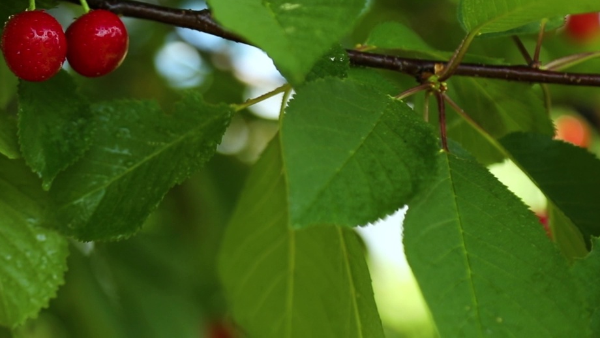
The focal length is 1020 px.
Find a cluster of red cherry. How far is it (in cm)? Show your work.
Location: (56, 46)
Endpoints: (2, 46), (128, 41)
Apparent span = sqrt((128 - 2)**2 + (46 - 41)**2) = 126 px
Actual span ~ 3.5 cm
Distance = focal length * actual span / apparent span = 1020 * 3.5 / 126 = 28.3 cm
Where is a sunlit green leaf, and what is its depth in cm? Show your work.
Location: (353, 154)
Endpoints: (284, 153), (434, 154)
Apparent span = sqrt((434 - 284)**2 + (154 - 153)**2) = 150 px
Actual span ~ 3.9 cm
Distance = focal length * actual span / apparent span = 1020 * 3.9 / 150 = 26.5 cm
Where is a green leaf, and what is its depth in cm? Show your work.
Location: (488, 260)
Endpoints: (426, 190), (554, 335)
Apparent span = sqrt((554 - 426)**2 + (335 - 190)**2) = 193 px
Actual span ~ 5.2 cm
Distance = focal length * actual span / apparent span = 1020 * 5.2 / 193 = 27.5 cm
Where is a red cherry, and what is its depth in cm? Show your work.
Location: (34, 46)
Endpoints: (27, 11), (41, 81)
Apparent span = sqrt((41 - 27)**2 + (81 - 11)**2) = 71 px
Actual span ~ 2.0 cm
Distance = focal length * actual span / apparent span = 1020 * 2.0 / 71 = 28.7 cm
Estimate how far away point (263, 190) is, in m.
0.37
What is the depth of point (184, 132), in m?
0.31
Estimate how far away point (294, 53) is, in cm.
23.8
